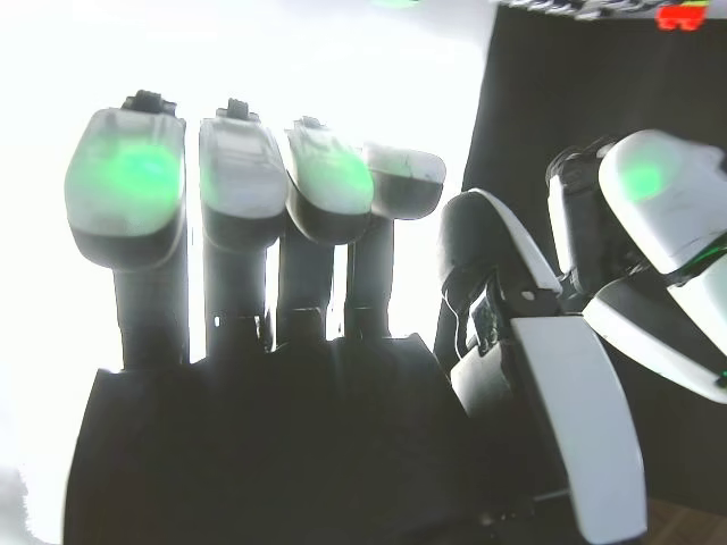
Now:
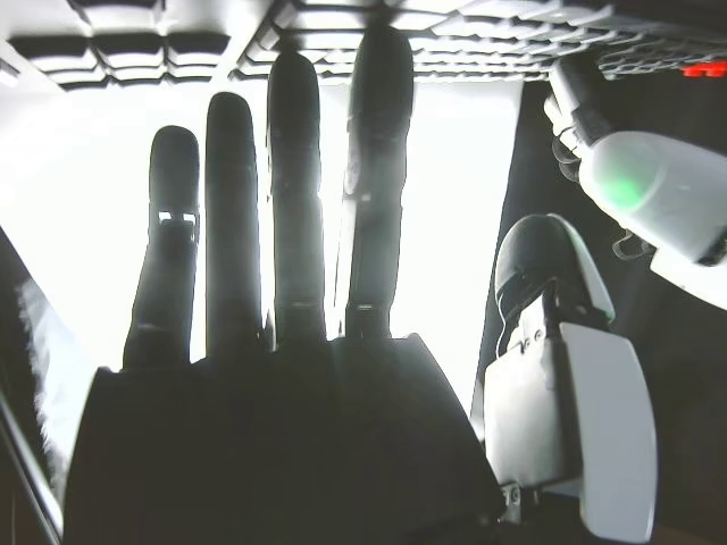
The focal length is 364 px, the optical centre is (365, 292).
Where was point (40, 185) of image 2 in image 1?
out of view
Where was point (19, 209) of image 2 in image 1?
out of view
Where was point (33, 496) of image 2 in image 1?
out of view
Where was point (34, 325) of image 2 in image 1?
out of view
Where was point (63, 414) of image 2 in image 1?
out of view
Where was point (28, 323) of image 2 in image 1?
out of view
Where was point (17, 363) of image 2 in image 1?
out of view
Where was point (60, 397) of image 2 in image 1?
out of view
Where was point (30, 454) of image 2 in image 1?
out of view
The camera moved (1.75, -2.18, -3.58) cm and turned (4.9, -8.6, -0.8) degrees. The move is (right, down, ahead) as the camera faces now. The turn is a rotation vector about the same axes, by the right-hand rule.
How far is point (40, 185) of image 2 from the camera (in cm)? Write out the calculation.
Match in image 1: out of view, so can't triangulate
Depth by eye: about 28.3 cm
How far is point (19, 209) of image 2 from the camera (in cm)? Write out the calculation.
Match in image 1: out of view, so can't triangulate
Depth by eye: about 28.3 cm
